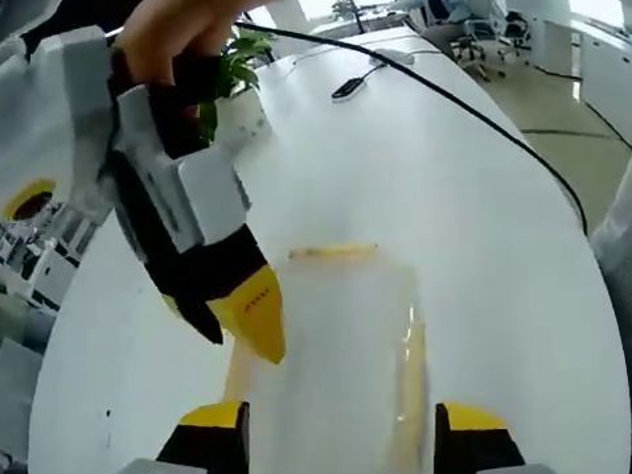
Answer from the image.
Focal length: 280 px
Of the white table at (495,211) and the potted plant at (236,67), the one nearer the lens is the white table.
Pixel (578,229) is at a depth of 19.1 centimeters.
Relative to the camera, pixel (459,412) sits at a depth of 8.1 centimeters.
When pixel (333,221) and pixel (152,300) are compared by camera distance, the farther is pixel (152,300).
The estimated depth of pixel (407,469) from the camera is 13.5 centimeters.
